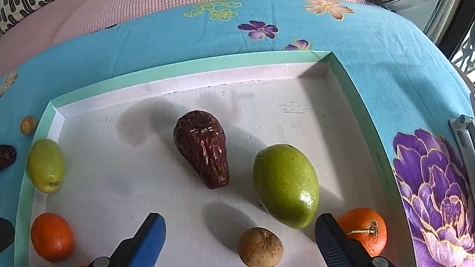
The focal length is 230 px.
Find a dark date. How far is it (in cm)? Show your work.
Pixel: (203, 153)
Edges: (182, 115), (229, 175)
Apparent span = √((229 - 182)² + (175 - 115)²) = 76 px
Real span ≈ 5.0 cm
Depth = focal length · real span / apparent span = 230 · 5.0 / 76 = 15.1 cm
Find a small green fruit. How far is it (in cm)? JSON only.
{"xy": [46, 165], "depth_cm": 13.7}
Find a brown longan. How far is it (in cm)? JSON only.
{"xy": [260, 248], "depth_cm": 11.8}
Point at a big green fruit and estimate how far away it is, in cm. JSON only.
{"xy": [287, 184], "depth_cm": 12.3}
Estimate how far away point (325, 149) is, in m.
0.167
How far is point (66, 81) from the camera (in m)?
0.231
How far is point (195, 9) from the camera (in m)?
0.278
